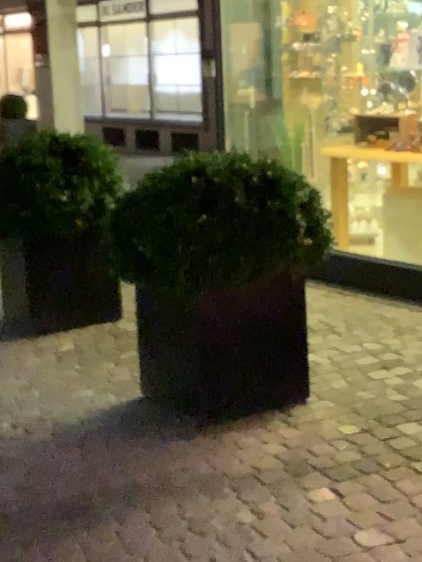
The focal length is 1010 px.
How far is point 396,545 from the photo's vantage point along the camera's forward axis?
2.73 m

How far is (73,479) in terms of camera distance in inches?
131

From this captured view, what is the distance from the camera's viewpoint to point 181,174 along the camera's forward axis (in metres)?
3.67

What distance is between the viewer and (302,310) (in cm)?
500

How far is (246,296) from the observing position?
3704 mm

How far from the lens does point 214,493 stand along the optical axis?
3137 millimetres

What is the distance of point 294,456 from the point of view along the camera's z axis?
133 inches

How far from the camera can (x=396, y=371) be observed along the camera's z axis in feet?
13.7

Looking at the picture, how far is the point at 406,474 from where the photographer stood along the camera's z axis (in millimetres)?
3165
